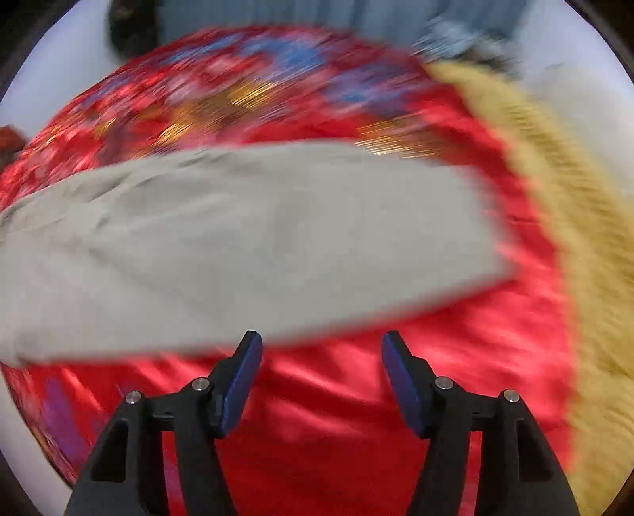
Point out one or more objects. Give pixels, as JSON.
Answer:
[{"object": "mustard knit blanket", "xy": [574, 222]}]

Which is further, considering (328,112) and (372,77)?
(372,77)

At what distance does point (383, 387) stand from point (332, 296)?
8.6cm

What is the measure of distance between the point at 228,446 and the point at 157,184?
0.282m

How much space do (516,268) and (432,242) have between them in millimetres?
142

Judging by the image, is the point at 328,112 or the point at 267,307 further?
the point at 328,112

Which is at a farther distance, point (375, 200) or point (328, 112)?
point (328, 112)

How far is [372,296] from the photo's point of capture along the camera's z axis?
208 mm

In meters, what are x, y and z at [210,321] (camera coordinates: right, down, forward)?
(-0.087, 0.037, 0.175)

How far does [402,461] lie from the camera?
144 millimetres

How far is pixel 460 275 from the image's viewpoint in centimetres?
23.3

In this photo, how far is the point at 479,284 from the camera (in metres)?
0.231

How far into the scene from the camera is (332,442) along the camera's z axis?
0.489 feet

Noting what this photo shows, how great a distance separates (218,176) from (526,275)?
1.375 ft

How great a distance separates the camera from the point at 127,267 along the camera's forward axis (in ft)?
0.591

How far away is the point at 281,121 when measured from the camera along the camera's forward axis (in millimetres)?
313

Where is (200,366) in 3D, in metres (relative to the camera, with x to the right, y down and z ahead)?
(-0.091, 0.069, 0.157)

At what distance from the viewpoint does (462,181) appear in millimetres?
309
